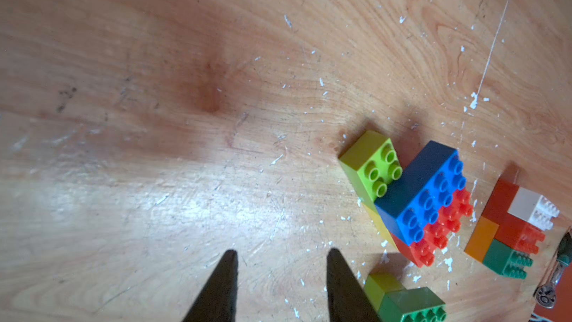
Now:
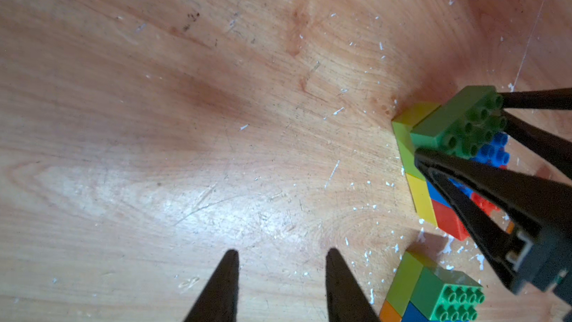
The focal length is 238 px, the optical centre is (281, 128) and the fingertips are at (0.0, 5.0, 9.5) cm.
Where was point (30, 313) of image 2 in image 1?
out of view
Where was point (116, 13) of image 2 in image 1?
out of view
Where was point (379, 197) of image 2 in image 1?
[334, 233]
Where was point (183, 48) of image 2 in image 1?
[61, 131]
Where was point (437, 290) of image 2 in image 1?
[397, 319]
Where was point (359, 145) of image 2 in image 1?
[306, 188]
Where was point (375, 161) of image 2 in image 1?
[326, 200]
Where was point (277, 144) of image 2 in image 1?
[206, 208]
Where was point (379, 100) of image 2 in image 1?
[325, 139]
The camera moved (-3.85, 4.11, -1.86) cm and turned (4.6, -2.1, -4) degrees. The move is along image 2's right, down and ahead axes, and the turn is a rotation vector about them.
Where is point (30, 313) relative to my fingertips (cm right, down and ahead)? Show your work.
Match in image 1: out of view, so can't triangulate
Depth by eye ≈ 11.8 cm
Right of the camera ≈ -12.5 cm
Down from the camera ≈ 8.6 cm
From the fingertips = (right, down, depth) - fingertips = (-12.5, 8.6, 11.8) - (0.0, 5.0, 9.5) = (-12.5, 3.6, 2.3) cm
Between the fingers? no
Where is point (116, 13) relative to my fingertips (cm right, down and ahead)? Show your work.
Match in image 1: out of view, so can't triangulate
Depth by eye ≈ 10.8 cm
Right of the camera ≈ -7.5 cm
Down from the camera ≈ -4.9 cm
From the fingertips = (right, down, depth) - fingertips = (-7.5, -4.9, 10.8) - (0.0, 5.0, 9.5) = (-7.5, -9.9, 1.3) cm
Between the fingers? no
